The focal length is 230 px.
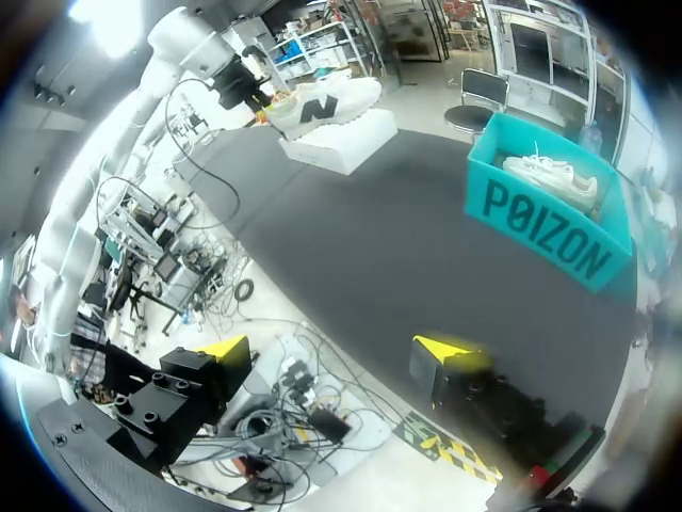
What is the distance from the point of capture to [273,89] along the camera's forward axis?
12.396ft

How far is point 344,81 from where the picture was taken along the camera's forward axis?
40.3 centimetres

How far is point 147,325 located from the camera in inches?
82.66

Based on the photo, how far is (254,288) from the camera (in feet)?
5.421

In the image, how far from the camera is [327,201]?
2.133ft

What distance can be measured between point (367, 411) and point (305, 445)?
0.344 metres

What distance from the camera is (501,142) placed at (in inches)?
17.67

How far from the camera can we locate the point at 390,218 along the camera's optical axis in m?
0.531

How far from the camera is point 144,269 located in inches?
112.91

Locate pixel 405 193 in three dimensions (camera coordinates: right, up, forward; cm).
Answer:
(18.9, 17.1, 55.3)

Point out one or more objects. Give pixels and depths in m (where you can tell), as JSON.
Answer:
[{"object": "white shoebox", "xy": [341, 144], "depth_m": 0.611}, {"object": "teal box", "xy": [544, 213]}]

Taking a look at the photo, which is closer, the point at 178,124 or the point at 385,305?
the point at 385,305

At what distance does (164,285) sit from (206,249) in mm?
623

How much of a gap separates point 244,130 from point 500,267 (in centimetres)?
194.7

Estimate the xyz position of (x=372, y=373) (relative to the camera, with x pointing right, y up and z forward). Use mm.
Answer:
(71, -210, 370)

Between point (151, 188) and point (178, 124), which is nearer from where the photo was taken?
point (178, 124)

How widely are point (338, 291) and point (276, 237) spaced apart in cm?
28.1

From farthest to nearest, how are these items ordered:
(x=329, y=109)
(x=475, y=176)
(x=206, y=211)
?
(x=206, y=211)
(x=329, y=109)
(x=475, y=176)
